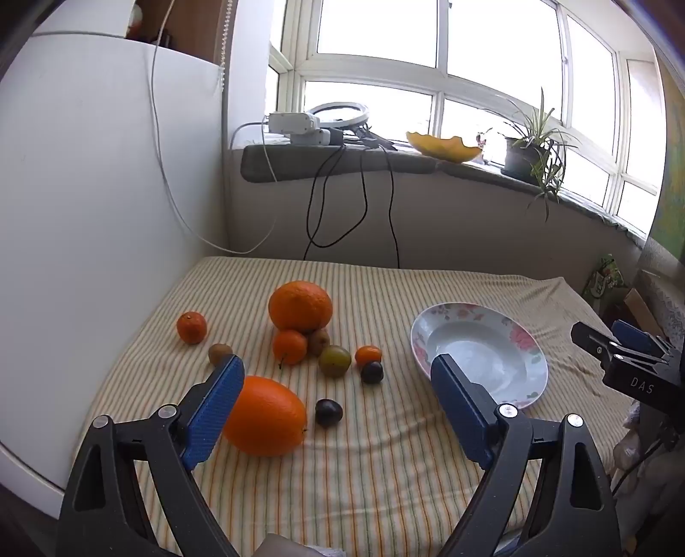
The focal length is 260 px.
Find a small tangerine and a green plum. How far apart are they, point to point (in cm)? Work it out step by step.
Small tangerine: at (367, 354), depth ~ 26.7 cm
Green plum: at (334, 361), depth ~ 25.2 cm
Offset in the image plane ~ 3.5 cm
Depth offset = 26.7 - 25.2 = 1.5 cm
Total distance = sqrt(offset in the image plane**2 + depth offset**2) = sqrt(3.5**2 + 1.5**2) = 3.8 cm
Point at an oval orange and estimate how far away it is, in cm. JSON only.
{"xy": [268, 418], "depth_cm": 16.0}
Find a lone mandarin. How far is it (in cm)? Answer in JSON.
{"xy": [192, 327], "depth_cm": 26.9}
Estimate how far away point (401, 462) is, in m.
0.18
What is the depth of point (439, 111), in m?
1.03
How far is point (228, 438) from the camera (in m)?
0.16
